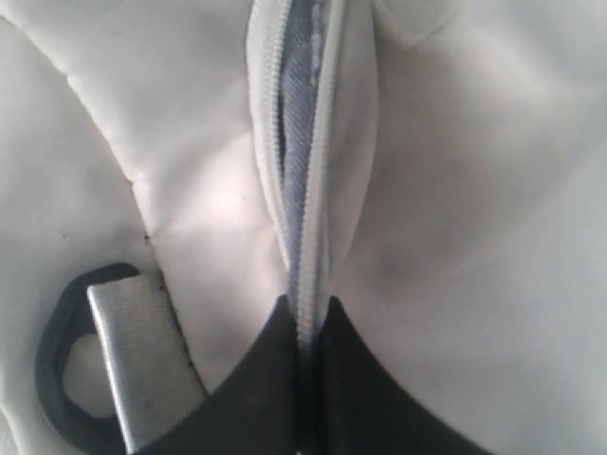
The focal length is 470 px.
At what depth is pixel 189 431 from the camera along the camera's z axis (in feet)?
0.209

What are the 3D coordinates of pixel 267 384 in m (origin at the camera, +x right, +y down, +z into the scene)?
(-0.006, 0.029, 0.077)

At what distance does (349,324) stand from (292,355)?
0.057ft

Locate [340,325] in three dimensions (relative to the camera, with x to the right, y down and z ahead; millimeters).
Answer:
(8, 25, 99)

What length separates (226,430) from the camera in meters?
0.064

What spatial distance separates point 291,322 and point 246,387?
0.025m

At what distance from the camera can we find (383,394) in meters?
0.075

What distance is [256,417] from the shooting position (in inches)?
2.67

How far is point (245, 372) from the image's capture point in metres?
0.081

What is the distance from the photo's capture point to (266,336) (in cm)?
9.4

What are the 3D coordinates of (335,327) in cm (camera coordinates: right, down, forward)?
(0.7, 2.5, 9.8)

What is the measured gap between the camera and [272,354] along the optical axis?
8.7 centimetres

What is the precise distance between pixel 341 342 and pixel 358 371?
0.010 meters

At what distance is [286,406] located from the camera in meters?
0.072

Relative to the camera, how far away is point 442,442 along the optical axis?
6.2cm
